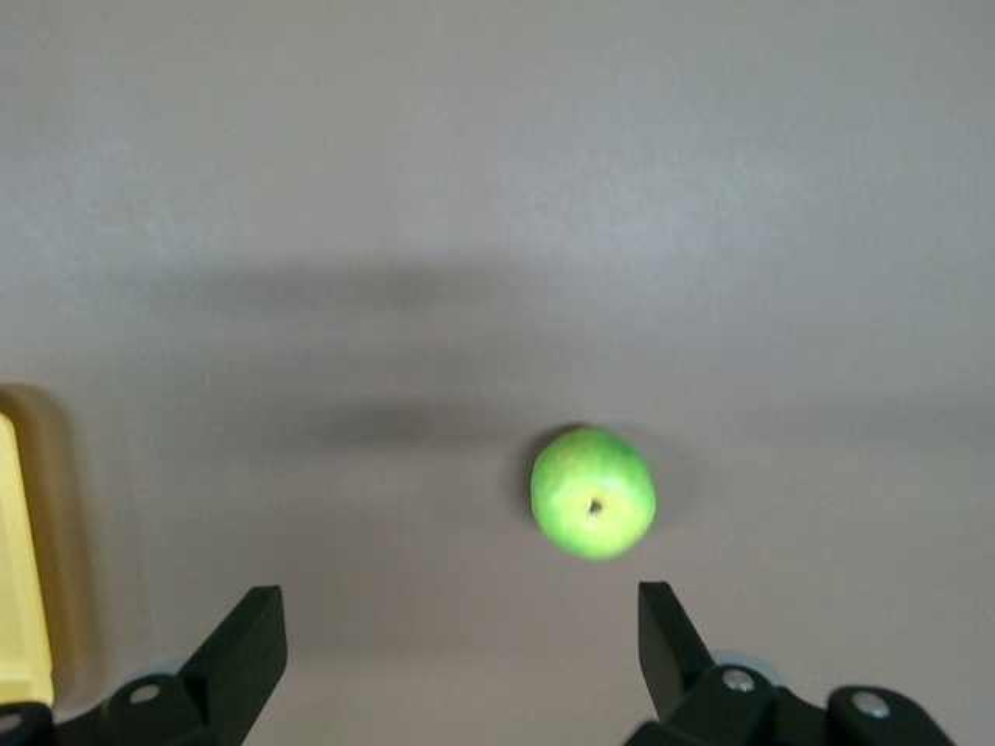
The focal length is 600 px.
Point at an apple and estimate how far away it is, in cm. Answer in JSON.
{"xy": [593, 482], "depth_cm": 34.8}
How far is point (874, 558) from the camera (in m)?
0.420
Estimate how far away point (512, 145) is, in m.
0.377
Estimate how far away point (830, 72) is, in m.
0.361
